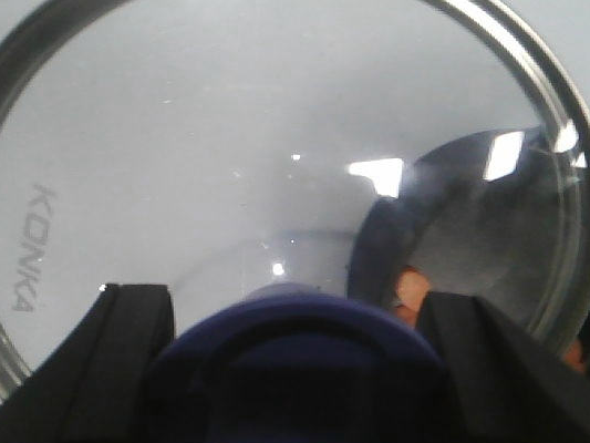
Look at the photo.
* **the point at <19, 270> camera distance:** 27 cm
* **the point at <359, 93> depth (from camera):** 28 cm
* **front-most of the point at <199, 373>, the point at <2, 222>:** The point at <199, 373>
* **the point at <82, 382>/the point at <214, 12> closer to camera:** The point at <82, 382>
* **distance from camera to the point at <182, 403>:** 9 cm
